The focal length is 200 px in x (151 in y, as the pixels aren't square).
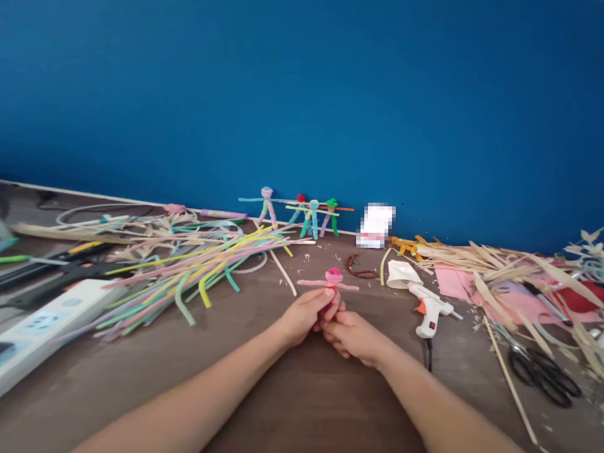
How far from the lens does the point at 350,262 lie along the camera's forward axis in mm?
470

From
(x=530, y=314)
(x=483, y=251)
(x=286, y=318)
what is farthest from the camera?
(x=483, y=251)

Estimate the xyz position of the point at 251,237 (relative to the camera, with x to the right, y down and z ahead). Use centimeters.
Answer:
(-10.6, 3.3, 49.2)

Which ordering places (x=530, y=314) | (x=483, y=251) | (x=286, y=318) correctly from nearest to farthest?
(x=286, y=318) < (x=530, y=314) < (x=483, y=251)

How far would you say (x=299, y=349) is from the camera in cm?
33.5

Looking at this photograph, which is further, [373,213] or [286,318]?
[373,213]

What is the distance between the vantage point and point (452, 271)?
1.456 ft

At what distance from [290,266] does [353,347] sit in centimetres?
24.2

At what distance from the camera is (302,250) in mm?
510

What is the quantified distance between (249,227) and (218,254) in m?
0.15

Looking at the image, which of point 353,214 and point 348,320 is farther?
point 353,214

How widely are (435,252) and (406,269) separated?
0.440 feet

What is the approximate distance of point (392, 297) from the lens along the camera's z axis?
1.278 ft

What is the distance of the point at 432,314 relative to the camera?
1.098 ft

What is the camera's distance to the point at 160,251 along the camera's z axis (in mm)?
487

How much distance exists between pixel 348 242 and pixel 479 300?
0.34 meters

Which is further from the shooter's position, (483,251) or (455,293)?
(483,251)

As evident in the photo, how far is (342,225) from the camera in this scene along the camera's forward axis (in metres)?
0.53

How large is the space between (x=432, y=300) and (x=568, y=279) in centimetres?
35.1

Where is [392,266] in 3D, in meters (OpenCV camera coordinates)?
(0.205, 0.123, 0.430)

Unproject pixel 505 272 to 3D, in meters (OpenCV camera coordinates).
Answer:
(0.497, 0.153, 0.403)

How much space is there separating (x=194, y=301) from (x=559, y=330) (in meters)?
0.69

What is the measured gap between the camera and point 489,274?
40.9 centimetres
